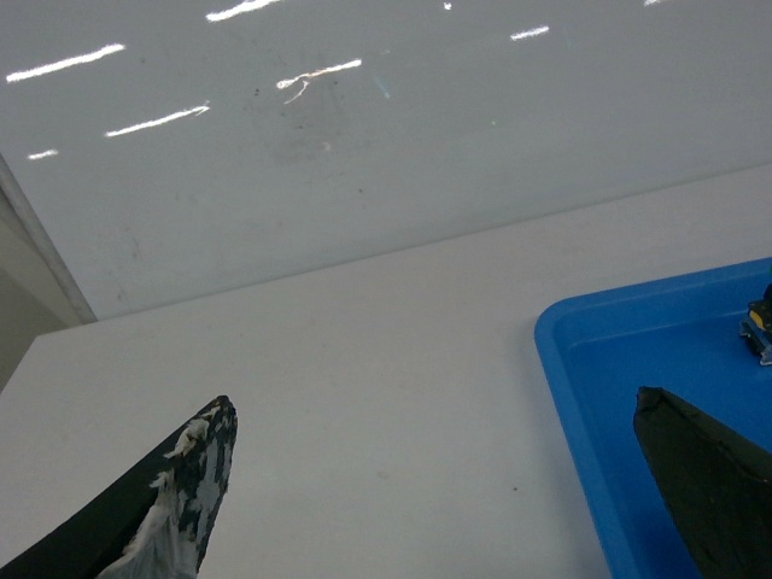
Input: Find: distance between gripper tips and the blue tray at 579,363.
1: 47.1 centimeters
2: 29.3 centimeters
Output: 2
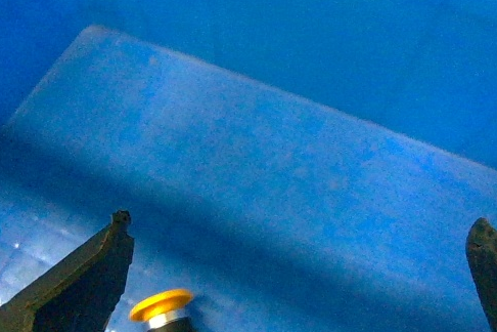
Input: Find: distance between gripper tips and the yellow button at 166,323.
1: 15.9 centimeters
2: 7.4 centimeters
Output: 1
